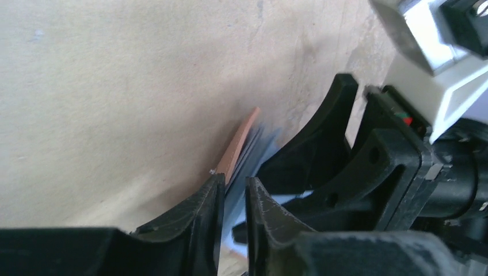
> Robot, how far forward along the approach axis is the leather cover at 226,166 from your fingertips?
1.2 inches or so.
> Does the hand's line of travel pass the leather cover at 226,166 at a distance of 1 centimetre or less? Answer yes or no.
no
